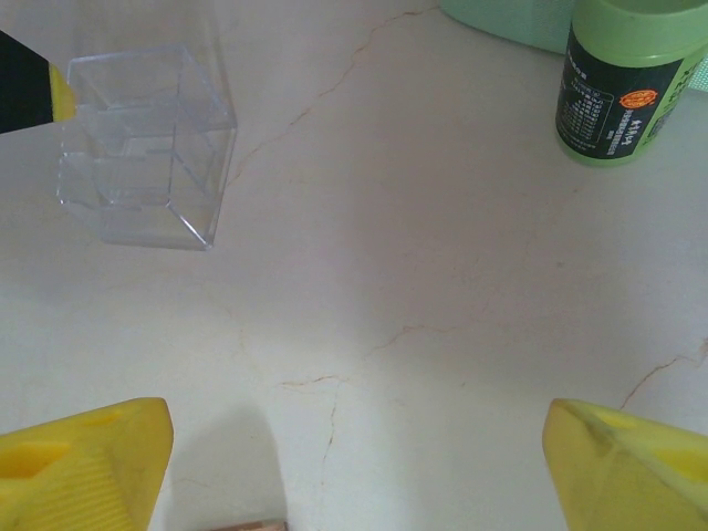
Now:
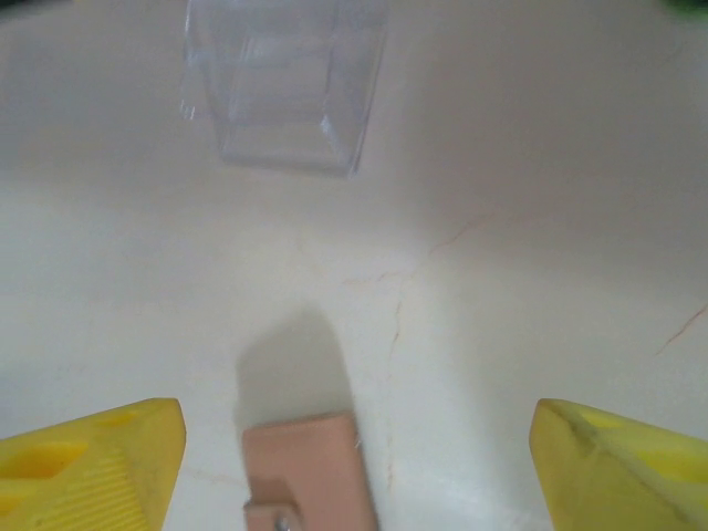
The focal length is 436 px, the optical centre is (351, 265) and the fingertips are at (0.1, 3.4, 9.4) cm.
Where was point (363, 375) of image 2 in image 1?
[297, 482]
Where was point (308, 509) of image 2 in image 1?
out of view
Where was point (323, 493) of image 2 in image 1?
out of view
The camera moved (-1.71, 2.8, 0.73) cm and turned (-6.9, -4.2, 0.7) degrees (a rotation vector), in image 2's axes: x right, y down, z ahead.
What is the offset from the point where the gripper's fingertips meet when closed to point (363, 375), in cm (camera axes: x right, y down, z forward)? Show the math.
Match in image 1: (297, 482)
Lens distortion: small
With the camera's turn undone = (297, 482) rotated by (6.9, 4.2, -0.7) degrees = (333, 419)
Shift in y = 419 - 375 = 44 px
Pixels from centre = 419 - 265 = 154 px
Depth = (focal length × move down - pixels from centre × move ahead) / shift = (436 × 2.8 - 154 × 0.73) / 44 = (1220.8 - 112.42) / 44 = 1108.38 / 44 = 25.2 cm
Right of the camera = (x - centre x) × depth / focal length = (363 - 351) × 25.2 / 436 = 0.7 cm
Down from the camera = (y - centre y) × depth / focal length = (375 - 265) × 25.2 / 436 = 6.4 cm
From the fingertips = (right, down, depth) - fingertips = (0.7, 6.4, 25.2) - (0.1, 3.4, 9.4) = (0.6, 3.0, 15.8) cm
Between the fingers? no
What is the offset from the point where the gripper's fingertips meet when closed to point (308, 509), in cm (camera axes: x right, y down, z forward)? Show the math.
Match in image 1: out of view, so can't triangulate
Depth ≈ 23.3 cm
Right of the camera ≈ -2.4 cm
Down from the camera ≈ 13.2 cm
From the fingertips = (right, down, depth) - fingertips = (-2.4, 13.2, 23.3) - (0.1, 3.4, 9.4) = (-2.5, 9.8, 13.9) cm
Between the fingers? no
